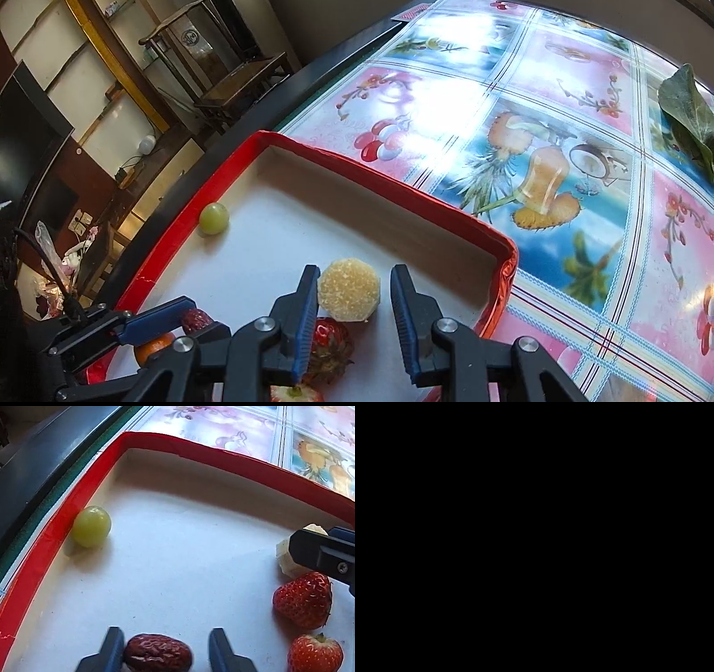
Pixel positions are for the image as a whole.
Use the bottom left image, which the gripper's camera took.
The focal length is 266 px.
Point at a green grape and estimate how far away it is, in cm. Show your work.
Location: (92, 526)
Opposite edges: (81, 547), (101, 508)
Size in the image = √((101 − 81)² + (547 − 508)²) = 44 px
True size ≈ 2.6 cm
Distance from the camera = focal length × true size ÷ size in the image = 266 × 2.6 ÷ 44 = 15.7 cm
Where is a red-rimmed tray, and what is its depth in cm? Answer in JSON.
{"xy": [238, 460], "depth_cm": 16.7}
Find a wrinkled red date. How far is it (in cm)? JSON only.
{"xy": [158, 656], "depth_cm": 10.9}
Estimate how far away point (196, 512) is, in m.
0.172
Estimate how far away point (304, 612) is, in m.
0.121
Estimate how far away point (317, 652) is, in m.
0.106
